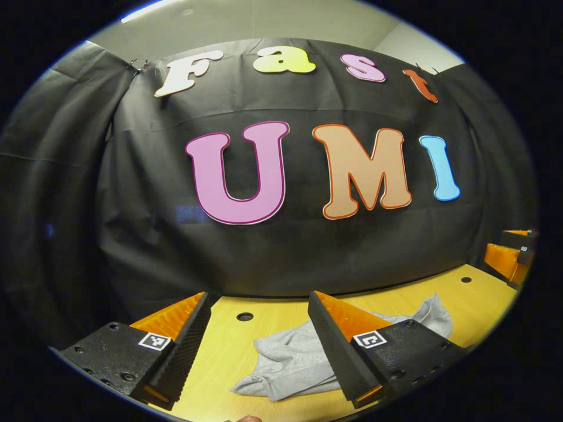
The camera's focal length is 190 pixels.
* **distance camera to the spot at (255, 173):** 51.3 cm
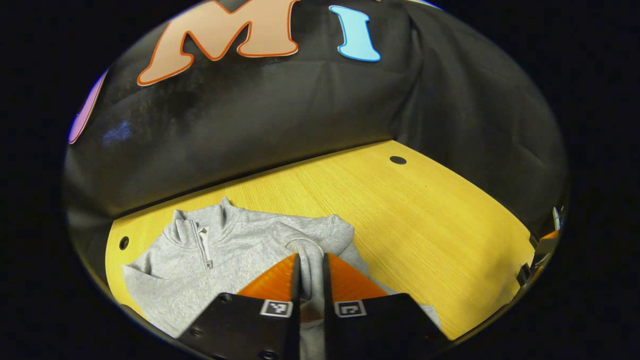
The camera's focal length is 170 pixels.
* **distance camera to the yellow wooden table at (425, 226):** 28.2 cm
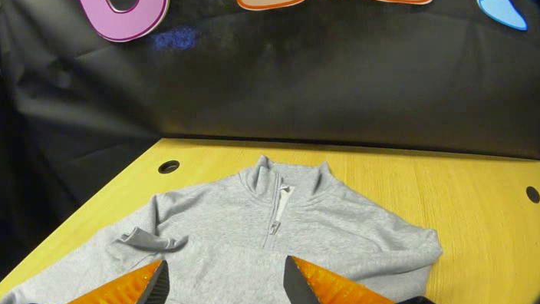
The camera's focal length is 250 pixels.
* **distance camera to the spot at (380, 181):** 43.4 cm
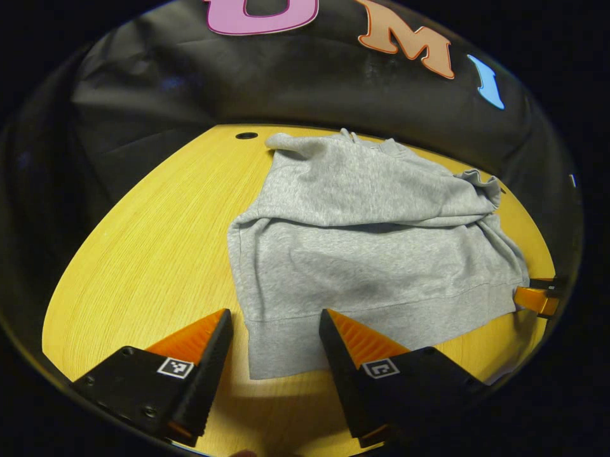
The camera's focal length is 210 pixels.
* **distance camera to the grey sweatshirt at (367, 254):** 20.1 cm
